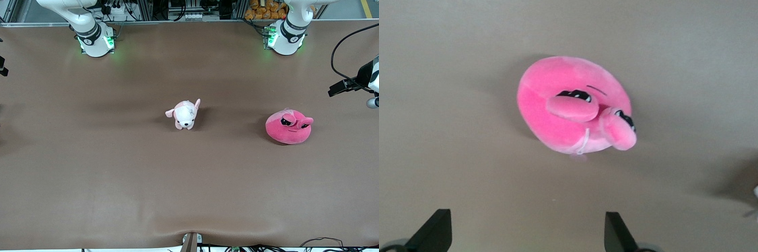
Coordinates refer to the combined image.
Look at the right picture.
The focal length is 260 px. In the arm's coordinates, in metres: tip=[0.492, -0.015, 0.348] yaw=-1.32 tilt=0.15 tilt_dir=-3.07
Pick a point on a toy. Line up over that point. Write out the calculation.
Toy: at (576, 107)
Going straight down, the gripper lands at: (541, 133)
Offset right in the image ≈ 0.044 m
Offset up in the image ≈ 0.052 m
Image right, in the arm's axes = (cos(yaw), sin(yaw)) = (cos(-1.32), sin(-1.32)) = (0.248, -0.969)
Image up, in the arm's axes = (-sin(yaw), cos(yaw)) = (0.969, 0.248)
Move = offset right * image right + offset up * image up = 0.044 * (0.248, -0.969) + 0.052 * (0.969, 0.248) = (0.061, -0.030) m
New position = tip + move = (0.492, -0.015) + (0.061, -0.030) = (0.553, -0.045) m
Length of the move = sqrt(0.061^2 + (-0.030)^2) = 0.068 m
Lined up before moving (within 0.02 m)? 0.068 >= 0.02, so no
